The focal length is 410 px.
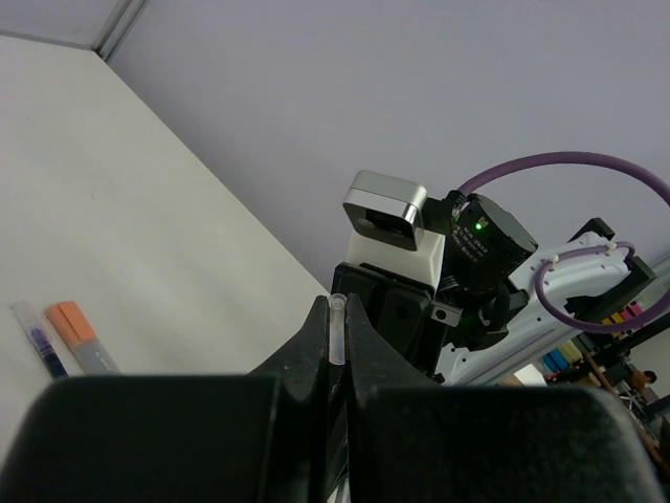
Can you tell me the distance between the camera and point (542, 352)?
778 mm

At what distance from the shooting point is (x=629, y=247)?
46.8 cm

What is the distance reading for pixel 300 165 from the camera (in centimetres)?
80.5

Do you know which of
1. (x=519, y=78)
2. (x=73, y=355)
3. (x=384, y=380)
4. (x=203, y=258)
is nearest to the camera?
(x=384, y=380)

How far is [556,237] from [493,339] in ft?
1.63

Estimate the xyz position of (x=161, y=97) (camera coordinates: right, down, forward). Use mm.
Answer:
(-355, -308, 807)

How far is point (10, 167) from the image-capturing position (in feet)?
1.45

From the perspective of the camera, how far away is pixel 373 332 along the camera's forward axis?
106mm

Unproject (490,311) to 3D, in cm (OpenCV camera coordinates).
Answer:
(12.6, 4.9, 34.6)

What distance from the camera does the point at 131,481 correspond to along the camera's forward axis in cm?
3.0

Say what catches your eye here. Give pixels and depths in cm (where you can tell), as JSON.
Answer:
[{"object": "pale translucent cap", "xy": [337, 330]}, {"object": "grey pen", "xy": [86, 344], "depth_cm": 36.6}, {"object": "dark purple pen", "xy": [38, 344], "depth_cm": 34.2}]

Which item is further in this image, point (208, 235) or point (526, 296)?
point (208, 235)

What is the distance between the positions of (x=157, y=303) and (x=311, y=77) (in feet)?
1.62

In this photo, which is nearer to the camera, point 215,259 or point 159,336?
point 159,336

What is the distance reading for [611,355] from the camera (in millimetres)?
3707

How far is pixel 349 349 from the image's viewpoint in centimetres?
9.6

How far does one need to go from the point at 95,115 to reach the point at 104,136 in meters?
0.05
